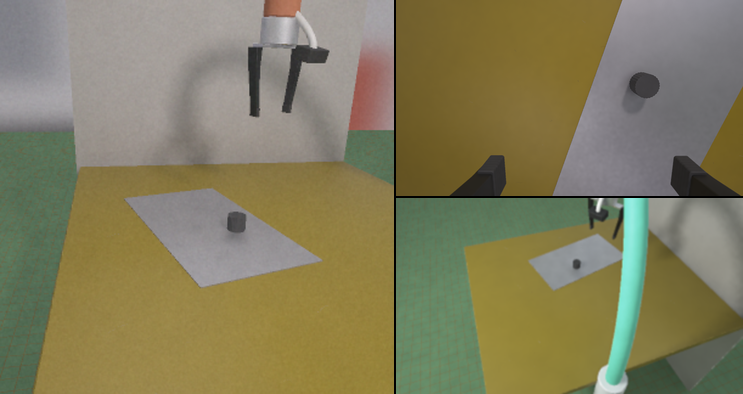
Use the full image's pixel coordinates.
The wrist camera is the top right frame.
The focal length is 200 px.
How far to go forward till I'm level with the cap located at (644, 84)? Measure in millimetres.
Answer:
181 mm
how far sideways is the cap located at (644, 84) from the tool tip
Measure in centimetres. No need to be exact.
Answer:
10 cm right
